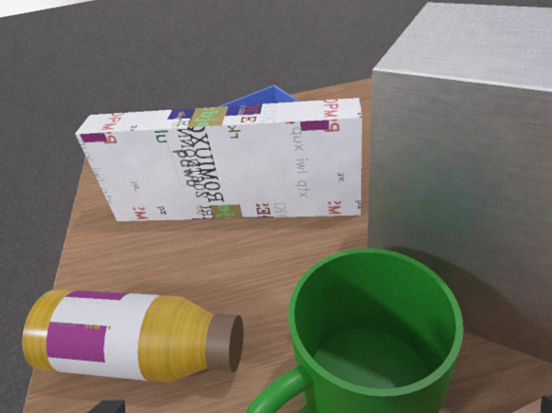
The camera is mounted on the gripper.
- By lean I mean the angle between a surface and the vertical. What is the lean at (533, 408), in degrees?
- Around 89°.
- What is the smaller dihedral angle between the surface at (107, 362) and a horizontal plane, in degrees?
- Around 69°.
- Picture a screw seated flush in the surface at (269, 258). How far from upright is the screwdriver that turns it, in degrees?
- Around 0°.
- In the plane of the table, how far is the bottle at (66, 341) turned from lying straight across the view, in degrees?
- Around 8°.
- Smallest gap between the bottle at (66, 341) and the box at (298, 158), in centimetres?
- Around 9 cm.
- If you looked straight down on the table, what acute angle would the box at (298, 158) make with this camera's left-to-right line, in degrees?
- Around 5°.
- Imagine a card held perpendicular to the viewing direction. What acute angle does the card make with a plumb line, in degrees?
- Around 42°.
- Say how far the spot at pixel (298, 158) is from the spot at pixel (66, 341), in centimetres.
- Around 18 cm.
